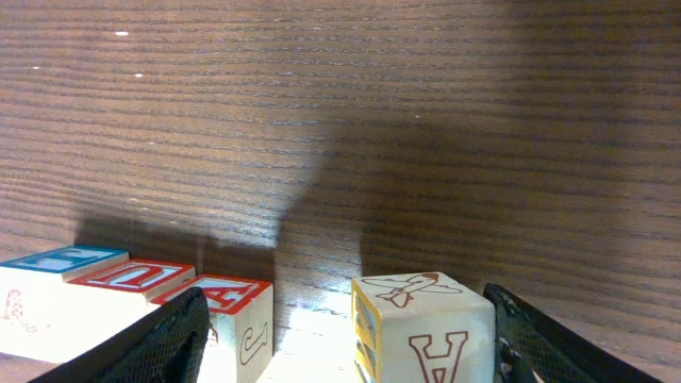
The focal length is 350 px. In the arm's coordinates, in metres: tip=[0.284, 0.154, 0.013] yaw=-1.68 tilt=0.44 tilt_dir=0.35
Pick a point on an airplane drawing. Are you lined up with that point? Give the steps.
Airplane drawing: pixel (419, 283)
Going straight down, the gripper lands at: (345, 299)
Error right in the image ≈ 0.022 m
Error up in the image ≈ 0.006 m
Image right, in the arm's axes = (cos(yaw), sin(yaw)) = (cos(-1.68), sin(-1.68)) = (-0.109, -0.994)
Image up, in the arm's axes = (-sin(yaw), cos(yaw)) = (0.994, -0.109)
Move = error right × image right + error up × image up = 0.022 × (-0.109, -0.994) + 0.006 × (0.994, -0.109) = (0.004, -0.023) m
Target = tip + move = (0.284, 0.154) + (0.004, -0.023) = (0.288, 0.131) m
Distance to move = √(0.004² + (-0.023)²) = 0.023 m
Lined up (within 0.02 m)? 0.023 ≥ 0.02, so no
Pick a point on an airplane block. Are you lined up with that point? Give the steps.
Airplane block: pixel (36, 275)
Going straight down, the gripper lands at: (345, 299)
Error right in the image ≈ -0.099 m
Error up in the image ≈ 0.005 m
Image right, in the arm's axes = (cos(yaw), sin(yaw)) = (cos(-1.68), sin(-1.68)) = (-0.109, -0.994)
Image up, in the arm's axes = (-sin(yaw), cos(yaw)) = (0.994, -0.109)
Move = error right × image right + error up × image up = -0.099 × (-0.109, -0.994) + 0.005 × (0.994, -0.109) = (0.016, 0.098) m
Target = tip + move = (0.284, 0.154) + (0.016, 0.098) = (0.300, 0.252) m
Distance to move = √(0.016² + 0.098²) = 0.099 m
Lined up (within 0.02 m)? 0.099 ≥ 0.02, so no
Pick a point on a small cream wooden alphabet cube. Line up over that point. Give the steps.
Small cream wooden alphabet cube: pixel (112, 293)
Going straight down, the gripper lands at: (345, 299)
Error right in the image ≈ -0.070 m
Error up in the image ≈ 0.001 m
Image right, in the arm's axes = (cos(yaw), sin(yaw)) = (cos(-1.68), sin(-1.68)) = (-0.109, -0.994)
Image up, in the arm's axes = (-sin(yaw), cos(yaw)) = (0.994, -0.109)
Move = error right × image right + error up × image up = -0.070 × (-0.109, -0.994) + 0.001 × (0.994, -0.109) = (0.009, 0.069) m
Target = tip + move = (0.284, 0.154) + (0.009, 0.069) = (0.293, 0.223) m
Distance to move = √(0.009² + 0.069²) = 0.070 m
Already lined up (within 0.02 m)? 0.070 ≥ 0.02, so no
